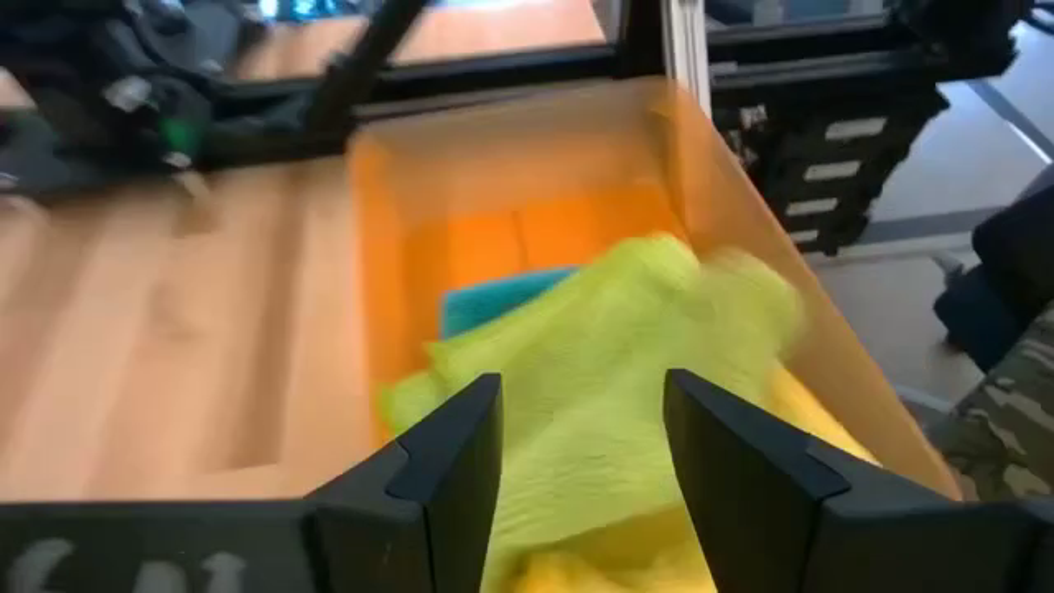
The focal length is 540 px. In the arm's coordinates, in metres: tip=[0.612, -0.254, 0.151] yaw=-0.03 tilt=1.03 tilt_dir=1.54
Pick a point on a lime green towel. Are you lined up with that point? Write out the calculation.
Lime green towel: at (610, 356)
Going straight down, the gripper lands at: (566, 530)
Gap right in the image ≈ 0.020 m
Gap up in the image ≈ 0.063 m
Image right, in the arm's axes = (cos(yaw), sin(yaw)) = (cos(-0.03), sin(-0.03)) = (1.000, -0.030)
Image up, in the arm's axes = (-sin(yaw), cos(yaw)) = (0.030, 1.000)
Move = gap right × image right + gap up × image up = 0.020 × (1.000, -0.030) + 0.063 × (0.030, 1.000) = (0.022, 0.062) m
Target = tip + move = (0.612, -0.254) + (0.022, 0.062) = (0.634, -0.192) m
Length of the move = √(0.022² + 0.062²) = 0.066 m
Lined up (within 0.02 m)? 0.066 ≥ 0.02, so no
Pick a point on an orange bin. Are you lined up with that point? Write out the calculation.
Orange bin: at (723, 196)
Going straight down, the gripper lands at: (566, 530)
Gap right in the image ≈ 0.086 m
Gap up in the image ≈ 0.156 m
Image right, in the arm's axes = (cos(yaw), sin(yaw)) = (cos(-0.03), sin(-0.03)) = (1.000, -0.030)
Image up, in the arm's axes = (-sin(yaw), cos(yaw)) = (0.030, 1.000)
Move = gap right × image right + gap up × image up = 0.086 × (1.000, -0.030) + 0.156 × (0.030, 1.000) = (0.091, 0.153) m
Target = tip + move = (0.612, -0.254) + (0.091, 0.153) = (0.703, -0.101) m
Length of the move = √(0.091² + 0.153²) = 0.178 m
Lined up (within 0.02 m)? 0.178 ≥ 0.02, so no
